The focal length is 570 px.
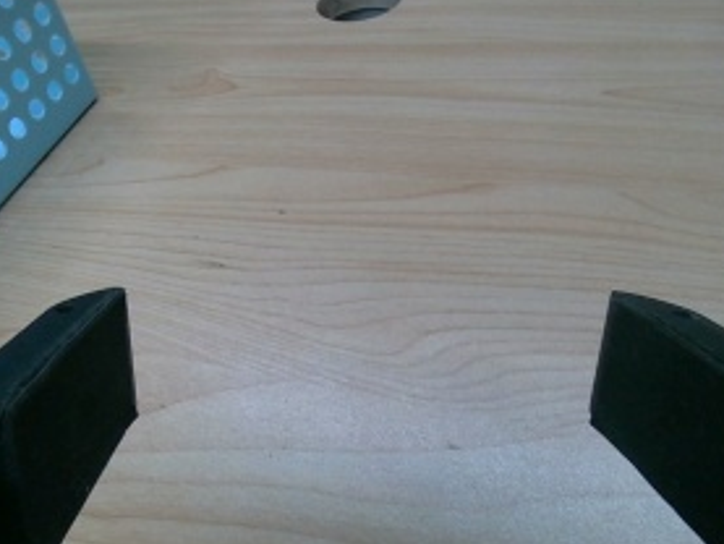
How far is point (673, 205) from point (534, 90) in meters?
0.083

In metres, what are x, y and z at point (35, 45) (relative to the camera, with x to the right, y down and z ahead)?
(-0.150, -0.104, 0.248)

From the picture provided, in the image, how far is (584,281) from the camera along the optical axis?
190mm

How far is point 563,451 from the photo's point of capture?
0.156m

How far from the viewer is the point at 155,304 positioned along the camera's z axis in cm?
20.3

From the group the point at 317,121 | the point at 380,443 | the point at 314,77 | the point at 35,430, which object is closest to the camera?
the point at 35,430

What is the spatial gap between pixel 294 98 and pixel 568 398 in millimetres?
187

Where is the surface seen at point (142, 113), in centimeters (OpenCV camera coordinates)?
(-11.3, -8.2, 28.4)

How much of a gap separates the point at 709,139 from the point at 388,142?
122 mm

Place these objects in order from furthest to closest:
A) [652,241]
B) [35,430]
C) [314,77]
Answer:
[314,77] > [652,241] > [35,430]

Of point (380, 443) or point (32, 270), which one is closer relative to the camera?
point (380, 443)

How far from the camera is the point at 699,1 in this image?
28.7 centimetres

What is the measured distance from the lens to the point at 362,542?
145mm

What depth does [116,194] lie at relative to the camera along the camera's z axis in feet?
0.804

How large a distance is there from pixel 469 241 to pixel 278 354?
78mm

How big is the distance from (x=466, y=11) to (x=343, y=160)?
129 mm

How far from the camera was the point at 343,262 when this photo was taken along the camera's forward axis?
206 mm

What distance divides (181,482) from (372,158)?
0.147 m

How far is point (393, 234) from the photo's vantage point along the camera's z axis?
0.696 ft

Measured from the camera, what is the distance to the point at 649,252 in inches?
7.68

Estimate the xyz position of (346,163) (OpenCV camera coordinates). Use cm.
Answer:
(-0.7, -4.6, 24.0)

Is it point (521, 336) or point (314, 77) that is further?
point (314, 77)
